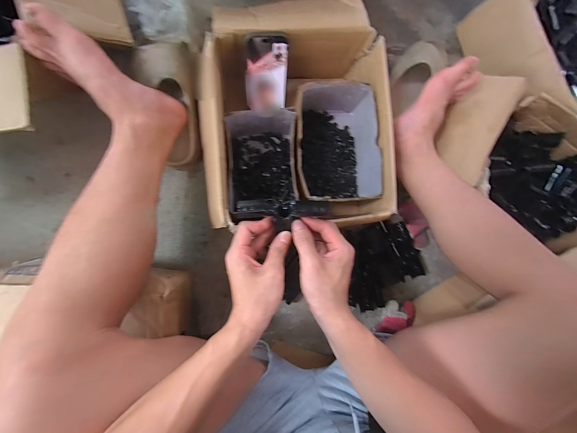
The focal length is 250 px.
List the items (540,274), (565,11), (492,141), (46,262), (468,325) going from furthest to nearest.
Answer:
(565,11), (492,141), (468,325), (540,274), (46,262)

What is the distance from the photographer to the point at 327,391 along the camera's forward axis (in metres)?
0.409

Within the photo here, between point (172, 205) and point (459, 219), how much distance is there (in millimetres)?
526

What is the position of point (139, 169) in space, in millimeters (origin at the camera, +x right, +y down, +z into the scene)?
(-223, -71, 379)

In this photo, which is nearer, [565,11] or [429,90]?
[429,90]

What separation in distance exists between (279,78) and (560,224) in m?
0.649

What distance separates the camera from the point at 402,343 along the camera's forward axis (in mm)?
432

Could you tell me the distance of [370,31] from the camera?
43.6 centimetres

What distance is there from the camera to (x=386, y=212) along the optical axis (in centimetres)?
43.5

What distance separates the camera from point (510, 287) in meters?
0.388

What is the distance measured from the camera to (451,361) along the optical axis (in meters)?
0.380

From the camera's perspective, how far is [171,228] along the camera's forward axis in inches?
19.58

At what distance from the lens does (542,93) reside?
50.2cm

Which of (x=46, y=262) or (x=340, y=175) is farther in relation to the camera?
(x=340, y=175)

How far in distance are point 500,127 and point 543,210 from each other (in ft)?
0.799

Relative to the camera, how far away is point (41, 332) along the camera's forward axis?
268mm

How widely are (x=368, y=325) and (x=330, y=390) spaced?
194mm

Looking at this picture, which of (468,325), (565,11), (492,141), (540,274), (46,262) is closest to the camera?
(46,262)

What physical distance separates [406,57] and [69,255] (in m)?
0.691

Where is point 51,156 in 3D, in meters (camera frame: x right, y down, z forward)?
(-0.439, -0.110, 0.468)

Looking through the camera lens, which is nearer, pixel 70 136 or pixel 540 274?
pixel 540 274

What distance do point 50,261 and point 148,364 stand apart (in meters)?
0.172

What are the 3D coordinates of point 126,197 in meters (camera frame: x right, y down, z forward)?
(-0.230, -0.027, 0.358)
